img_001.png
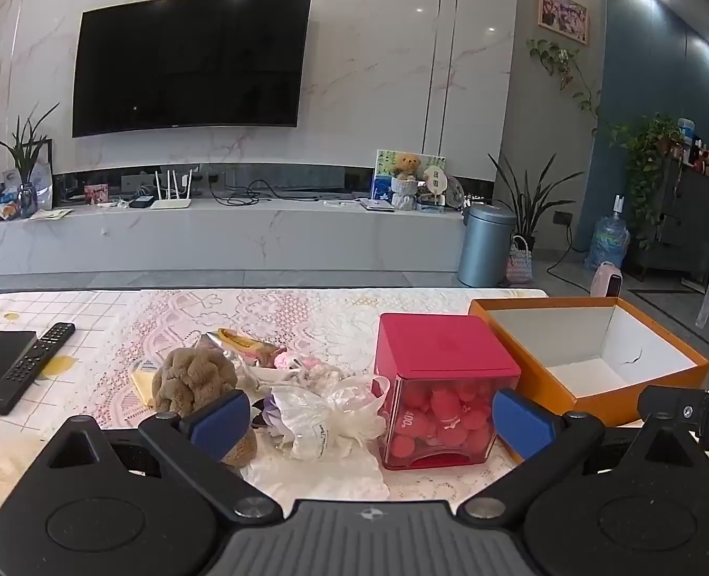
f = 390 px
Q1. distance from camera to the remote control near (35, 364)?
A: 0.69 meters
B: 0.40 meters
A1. B

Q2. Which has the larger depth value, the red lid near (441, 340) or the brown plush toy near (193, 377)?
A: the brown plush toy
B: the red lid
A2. B

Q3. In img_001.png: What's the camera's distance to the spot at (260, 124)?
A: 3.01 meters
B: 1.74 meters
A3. B

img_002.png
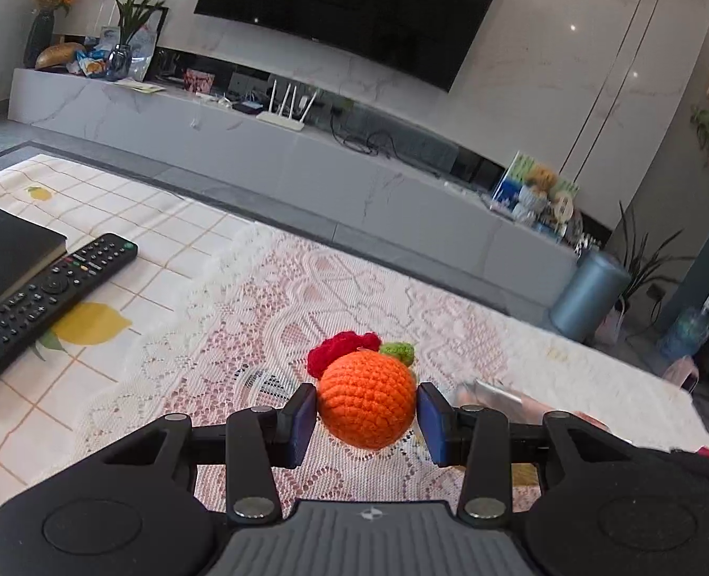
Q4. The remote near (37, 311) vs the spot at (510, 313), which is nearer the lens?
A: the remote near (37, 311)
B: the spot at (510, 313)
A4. A

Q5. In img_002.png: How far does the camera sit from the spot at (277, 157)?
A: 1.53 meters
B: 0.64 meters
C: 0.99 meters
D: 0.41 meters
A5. A

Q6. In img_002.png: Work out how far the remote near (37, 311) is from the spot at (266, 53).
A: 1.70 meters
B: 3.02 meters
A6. A

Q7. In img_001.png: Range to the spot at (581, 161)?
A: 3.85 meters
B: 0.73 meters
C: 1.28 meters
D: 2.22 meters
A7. D

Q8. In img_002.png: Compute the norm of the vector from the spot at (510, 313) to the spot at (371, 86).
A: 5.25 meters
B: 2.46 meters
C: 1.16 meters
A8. C

